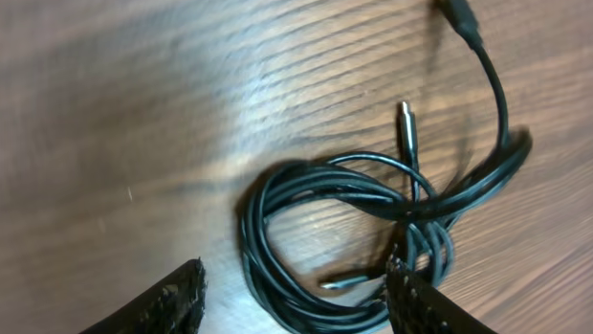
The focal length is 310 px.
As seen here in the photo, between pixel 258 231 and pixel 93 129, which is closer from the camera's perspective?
pixel 93 129

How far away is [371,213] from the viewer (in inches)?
7.37

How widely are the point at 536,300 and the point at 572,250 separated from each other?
0.173 feet

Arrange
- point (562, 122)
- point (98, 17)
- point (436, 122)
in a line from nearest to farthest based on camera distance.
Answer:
point (98, 17) → point (436, 122) → point (562, 122)

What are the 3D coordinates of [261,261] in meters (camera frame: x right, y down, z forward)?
(-0.019, 0.051, 0.168)

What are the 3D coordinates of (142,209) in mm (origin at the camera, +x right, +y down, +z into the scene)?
(-76, 21, 154)

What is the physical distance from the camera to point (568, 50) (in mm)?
216

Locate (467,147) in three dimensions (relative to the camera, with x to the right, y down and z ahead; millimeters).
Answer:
(115, -13, 206)

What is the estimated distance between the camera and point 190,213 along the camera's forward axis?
16.1cm

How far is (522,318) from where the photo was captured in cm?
25.6

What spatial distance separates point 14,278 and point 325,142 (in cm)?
16.3

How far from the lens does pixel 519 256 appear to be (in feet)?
0.791

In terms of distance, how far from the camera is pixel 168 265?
6.42 inches

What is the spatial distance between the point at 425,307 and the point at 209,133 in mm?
124

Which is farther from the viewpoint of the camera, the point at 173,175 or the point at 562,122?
the point at 562,122

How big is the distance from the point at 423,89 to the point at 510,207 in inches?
4.73

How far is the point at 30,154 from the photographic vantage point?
137mm

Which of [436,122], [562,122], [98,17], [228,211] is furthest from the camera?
[562,122]

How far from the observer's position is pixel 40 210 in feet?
0.465

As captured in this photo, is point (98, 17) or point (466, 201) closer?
point (98, 17)

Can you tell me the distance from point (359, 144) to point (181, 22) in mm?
112

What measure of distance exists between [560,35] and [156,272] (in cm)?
30.0

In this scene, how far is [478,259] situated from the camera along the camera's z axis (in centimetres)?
22.8
